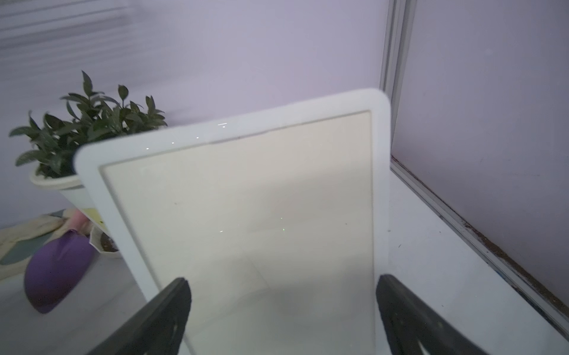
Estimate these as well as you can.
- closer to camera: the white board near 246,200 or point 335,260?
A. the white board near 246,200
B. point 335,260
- A.
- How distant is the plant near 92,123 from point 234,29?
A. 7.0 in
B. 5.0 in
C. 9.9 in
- C.
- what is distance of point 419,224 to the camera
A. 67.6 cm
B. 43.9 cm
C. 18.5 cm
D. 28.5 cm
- D.
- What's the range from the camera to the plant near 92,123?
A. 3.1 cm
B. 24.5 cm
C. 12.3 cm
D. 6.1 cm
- B.
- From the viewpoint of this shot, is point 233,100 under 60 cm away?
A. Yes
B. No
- A.
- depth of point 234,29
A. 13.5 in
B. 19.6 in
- A.
